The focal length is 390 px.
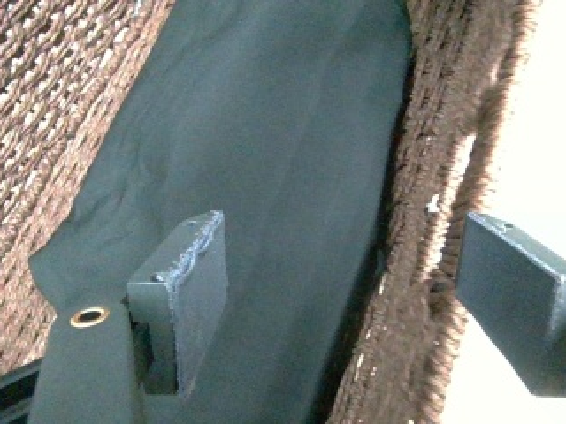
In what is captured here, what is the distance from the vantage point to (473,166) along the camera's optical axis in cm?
14.1

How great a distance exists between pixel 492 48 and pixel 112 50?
0.27 m

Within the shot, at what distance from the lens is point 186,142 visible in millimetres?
211

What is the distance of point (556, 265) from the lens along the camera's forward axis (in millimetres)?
68

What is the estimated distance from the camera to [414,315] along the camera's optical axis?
15.3 centimetres

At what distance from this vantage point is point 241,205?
0.21m

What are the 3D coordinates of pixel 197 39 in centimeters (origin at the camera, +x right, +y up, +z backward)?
(-5.3, 10.7, -24.2)

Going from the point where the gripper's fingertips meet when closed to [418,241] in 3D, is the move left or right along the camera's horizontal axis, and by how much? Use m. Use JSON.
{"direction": "right", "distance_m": 0.052}

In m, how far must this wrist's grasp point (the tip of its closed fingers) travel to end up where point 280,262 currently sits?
0.10

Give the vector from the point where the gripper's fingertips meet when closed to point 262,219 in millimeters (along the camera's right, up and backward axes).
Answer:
(-28, 3, -96)

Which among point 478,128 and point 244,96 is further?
point 244,96

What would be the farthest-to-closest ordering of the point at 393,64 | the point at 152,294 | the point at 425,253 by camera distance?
the point at 393,64 > the point at 425,253 > the point at 152,294

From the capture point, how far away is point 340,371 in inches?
8.62

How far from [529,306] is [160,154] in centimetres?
19.2

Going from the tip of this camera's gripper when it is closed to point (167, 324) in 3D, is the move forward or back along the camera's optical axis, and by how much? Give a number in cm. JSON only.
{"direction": "back", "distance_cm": 4.4}

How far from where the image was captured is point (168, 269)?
0.237ft

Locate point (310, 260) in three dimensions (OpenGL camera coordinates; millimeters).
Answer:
(15, -27, -210)

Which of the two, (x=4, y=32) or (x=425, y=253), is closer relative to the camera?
(x=425, y=253)

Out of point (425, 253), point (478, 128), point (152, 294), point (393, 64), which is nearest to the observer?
point (152, 294)

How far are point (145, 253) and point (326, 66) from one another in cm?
14.7

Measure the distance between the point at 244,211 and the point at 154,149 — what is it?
64 mm

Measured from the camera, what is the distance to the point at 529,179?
0.25 m

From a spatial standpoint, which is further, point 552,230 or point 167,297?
point 552,230

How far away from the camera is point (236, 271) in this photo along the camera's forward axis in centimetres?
20.3

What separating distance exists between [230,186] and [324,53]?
0.10 meters

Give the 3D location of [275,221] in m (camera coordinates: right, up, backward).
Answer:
(-0.004, -0.005, -0.210)

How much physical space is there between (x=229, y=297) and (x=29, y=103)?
180mm
